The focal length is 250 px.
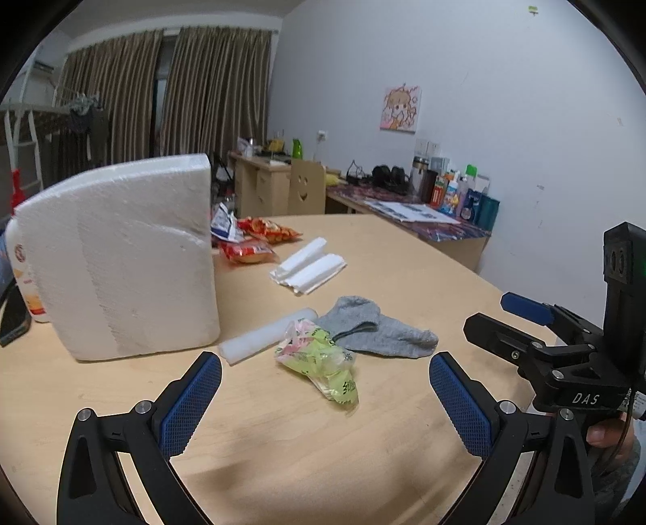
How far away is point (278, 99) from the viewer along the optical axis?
2.544m

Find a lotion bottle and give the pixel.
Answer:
(24, 275)

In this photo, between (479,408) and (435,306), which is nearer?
(479,408)

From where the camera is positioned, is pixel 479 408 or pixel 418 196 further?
pixel 418 196

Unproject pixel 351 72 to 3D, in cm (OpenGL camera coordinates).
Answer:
(20.6, 160.5, -140.3)

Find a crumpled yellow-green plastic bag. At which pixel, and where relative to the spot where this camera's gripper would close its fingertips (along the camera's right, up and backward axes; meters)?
(323, 364), offset (-0.001, -0.025, -0.043)

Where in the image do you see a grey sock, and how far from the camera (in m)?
(376, 333), 0.251 m

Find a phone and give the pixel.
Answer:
[12,315]

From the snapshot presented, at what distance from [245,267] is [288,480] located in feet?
0.927

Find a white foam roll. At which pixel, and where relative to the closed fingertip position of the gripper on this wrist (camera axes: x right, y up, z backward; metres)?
(267, 335), offset (-0.055, -0.018, -0.098)

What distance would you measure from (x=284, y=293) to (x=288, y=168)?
1464 millimetres

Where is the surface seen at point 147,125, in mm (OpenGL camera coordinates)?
(-2337, 2051, -2160)

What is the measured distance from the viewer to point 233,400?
0.171m

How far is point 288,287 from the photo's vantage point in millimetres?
319

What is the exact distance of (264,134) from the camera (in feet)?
10.000

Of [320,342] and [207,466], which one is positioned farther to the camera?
[320,342]

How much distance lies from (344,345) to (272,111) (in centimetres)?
353.9

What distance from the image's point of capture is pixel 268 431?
0.154m

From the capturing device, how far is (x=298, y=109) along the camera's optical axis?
7.157 feet

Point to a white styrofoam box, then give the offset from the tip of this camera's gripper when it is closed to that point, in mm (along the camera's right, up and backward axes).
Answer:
(121, 259), offset (-144, 50, -3)

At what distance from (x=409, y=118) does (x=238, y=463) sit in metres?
1.554

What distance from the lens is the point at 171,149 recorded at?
250.0cm

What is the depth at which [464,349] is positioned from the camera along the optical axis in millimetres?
256
